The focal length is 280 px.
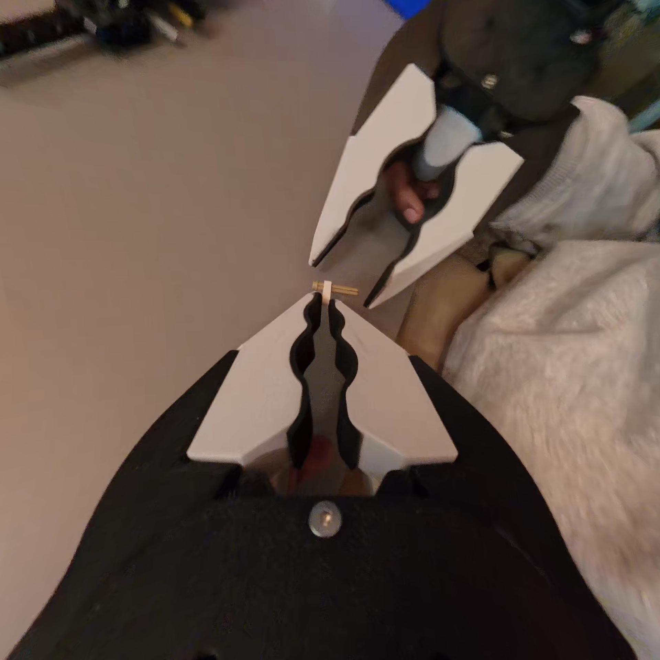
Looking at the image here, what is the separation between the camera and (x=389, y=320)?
0.191 metres

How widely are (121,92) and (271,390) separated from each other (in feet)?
0.680

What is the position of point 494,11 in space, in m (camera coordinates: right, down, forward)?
(0.073, -0.141, 0.123)

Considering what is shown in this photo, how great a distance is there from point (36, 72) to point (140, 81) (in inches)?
1.89

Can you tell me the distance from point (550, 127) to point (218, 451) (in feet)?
0.639

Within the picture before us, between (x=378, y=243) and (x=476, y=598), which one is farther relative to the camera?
(x=378, y=243)

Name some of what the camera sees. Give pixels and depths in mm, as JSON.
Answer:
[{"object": "tan pin", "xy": [344, 289], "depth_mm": 154}]

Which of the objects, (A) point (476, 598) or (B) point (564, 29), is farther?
(B) point (564, 29)

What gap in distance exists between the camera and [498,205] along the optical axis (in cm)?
13.8

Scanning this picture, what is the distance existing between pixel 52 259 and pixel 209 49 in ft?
0.633

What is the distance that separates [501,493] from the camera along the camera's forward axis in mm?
58

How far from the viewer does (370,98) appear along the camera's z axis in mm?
131

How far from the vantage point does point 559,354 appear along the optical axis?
14.4cm

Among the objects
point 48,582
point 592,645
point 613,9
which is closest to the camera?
point 592,645

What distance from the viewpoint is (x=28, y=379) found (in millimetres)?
110

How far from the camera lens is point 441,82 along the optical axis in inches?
5.13

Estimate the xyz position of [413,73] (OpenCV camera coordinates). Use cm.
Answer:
(3.9, -12.0, 13.0)

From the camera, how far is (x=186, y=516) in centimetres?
5.4
